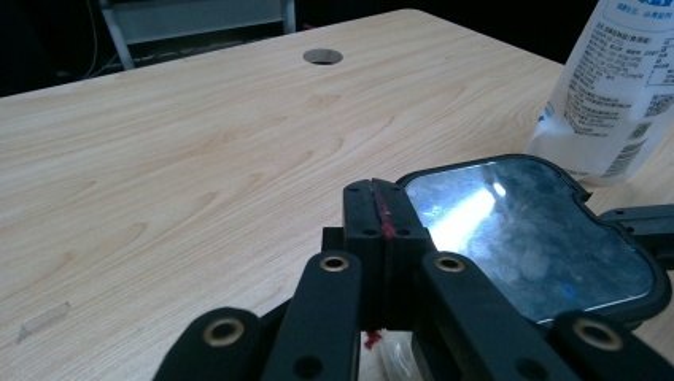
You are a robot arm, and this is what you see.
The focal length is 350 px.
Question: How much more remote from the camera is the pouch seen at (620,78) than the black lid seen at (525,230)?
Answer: 10.3 cm

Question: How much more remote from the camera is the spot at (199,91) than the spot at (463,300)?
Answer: 29.2 cm

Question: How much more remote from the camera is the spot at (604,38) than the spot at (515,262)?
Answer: 10.6 cm

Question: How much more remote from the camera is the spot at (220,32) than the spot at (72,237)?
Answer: 131.8 cm

